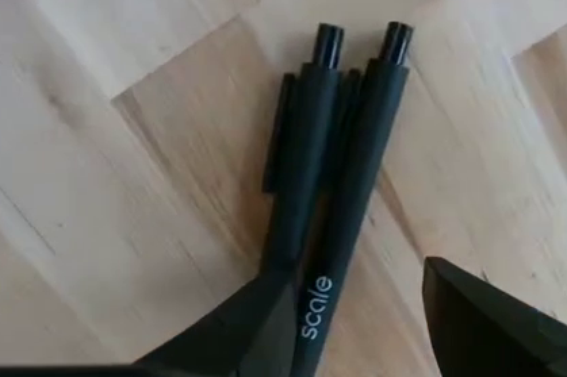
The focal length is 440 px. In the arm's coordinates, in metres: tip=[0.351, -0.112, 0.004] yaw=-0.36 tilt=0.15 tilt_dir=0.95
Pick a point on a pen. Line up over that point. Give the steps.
Pen: at (343, 229)
Where the gripper would land: (357, 256)
Offset right in the image ≈ -0.005 m
Offset up in the image ≈ 0.011 m
Image right, in the arm's axes = (cos(yaw), sin(yaw)) = (cos(-0.36), sin(-0.36)) = (0.936, -0.352)
Image up, in the arm's axes = (-sin(yaw), cos(yaw)) = (0.352, 0.936)
Move = offset right · image right + offset up · image up = -0.005 · (0.936, -0.352) + 0.011 · (0.352, 0.936) = (-0.001, 0.012) m
Goal = tip + move = (0.351, -0.112) + (-0.001, 0.012) = (0.350, -0.100) m
Length of the move = √((-0.001)² + 0.012²) = 0.012 m
Lined up before moving (within 0.02 m)? 0.012 < 0.02, so yes
